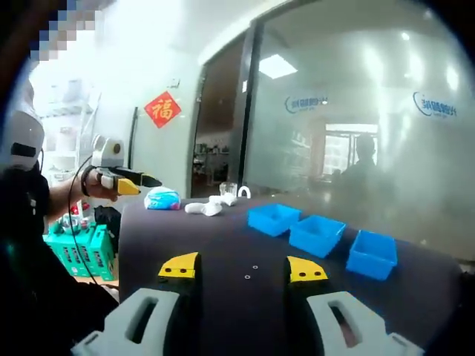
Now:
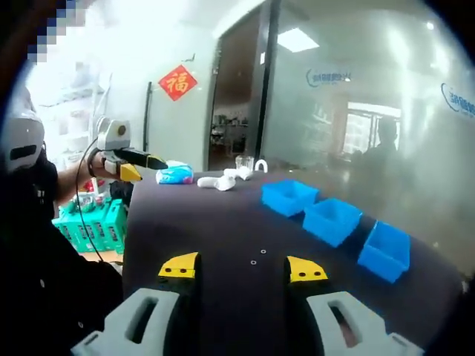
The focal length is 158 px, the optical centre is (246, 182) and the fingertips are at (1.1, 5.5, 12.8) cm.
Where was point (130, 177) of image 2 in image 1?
[129, 191]
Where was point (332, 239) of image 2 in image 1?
[318, 251]
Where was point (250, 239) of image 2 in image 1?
[241, 257]
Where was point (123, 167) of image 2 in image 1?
[121, 181]
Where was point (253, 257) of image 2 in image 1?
[246, 272]
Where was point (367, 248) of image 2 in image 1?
[353, 253]
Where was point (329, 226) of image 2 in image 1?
[314, 240]
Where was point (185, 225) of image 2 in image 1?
[177, 246]
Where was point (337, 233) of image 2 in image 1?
[322, 245]
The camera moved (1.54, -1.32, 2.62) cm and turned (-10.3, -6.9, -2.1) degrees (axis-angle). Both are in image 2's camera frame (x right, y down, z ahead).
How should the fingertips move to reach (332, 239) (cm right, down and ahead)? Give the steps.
In image 1: (318, 251)
Lens distortion: too large to triangulate
Estimated depth ~ 29.7 cm
Right of the camera ~ 19.1 cm
Down from the camera ~ 12.6 cm
From the fingertips = (right, down, depth) - fingertips = (19.1, 12.6, 29.7) - (1.1, 5.5, 12.8) = (18.0, 7.1, 16.9) cm
Between the fingers? no
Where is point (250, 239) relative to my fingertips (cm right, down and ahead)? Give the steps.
In image 1: (241, 257)
Lens distortion: too large to triangulate
Estimated depth ~ 30.9 cm
Right of the camera ~ 0.9 cm
Down from the camera ~ 11.8 cm
From the fingertips = (right, down, depth) - fingertips = (0.9, 11.8, 30.9) - (1.1, 5.5, 12.8) = (-0.2, 6.3, 18.1) cm
Between the fingers? no
